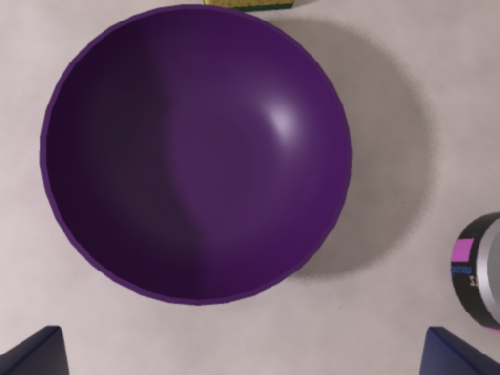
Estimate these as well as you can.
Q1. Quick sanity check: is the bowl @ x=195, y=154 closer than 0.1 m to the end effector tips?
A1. no

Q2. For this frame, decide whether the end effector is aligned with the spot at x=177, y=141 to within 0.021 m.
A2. no

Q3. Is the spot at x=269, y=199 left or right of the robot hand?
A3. right

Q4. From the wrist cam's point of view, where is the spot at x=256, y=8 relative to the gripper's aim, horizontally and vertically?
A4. right: 0.008 m, up: 0.097 m

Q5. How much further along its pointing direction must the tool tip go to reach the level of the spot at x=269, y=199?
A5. 0.170 m

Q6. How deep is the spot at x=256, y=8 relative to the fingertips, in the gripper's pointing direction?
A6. 0.238 m

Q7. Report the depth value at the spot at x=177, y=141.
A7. 0.271 m

